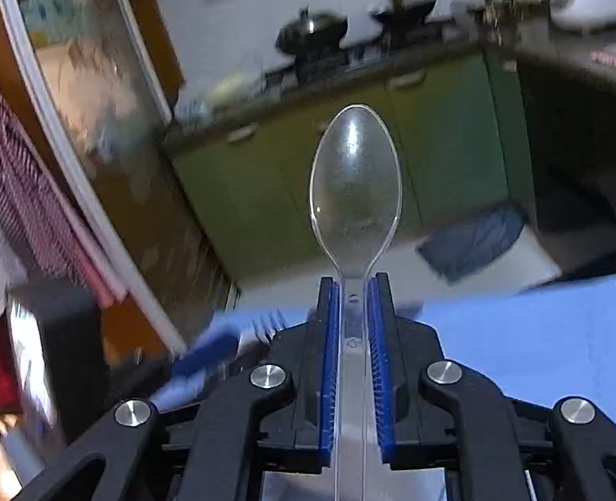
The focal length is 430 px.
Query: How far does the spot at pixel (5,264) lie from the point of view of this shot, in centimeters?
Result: 102.0 cm.
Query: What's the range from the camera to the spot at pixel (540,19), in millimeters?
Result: 1320 mm.
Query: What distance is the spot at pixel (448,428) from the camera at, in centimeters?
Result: 7.3 cm.
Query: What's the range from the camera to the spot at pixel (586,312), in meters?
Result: 0.389 m.
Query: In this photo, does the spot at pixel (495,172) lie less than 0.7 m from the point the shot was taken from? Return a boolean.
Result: False
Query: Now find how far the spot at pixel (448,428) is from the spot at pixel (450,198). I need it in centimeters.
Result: 176.6 cm.
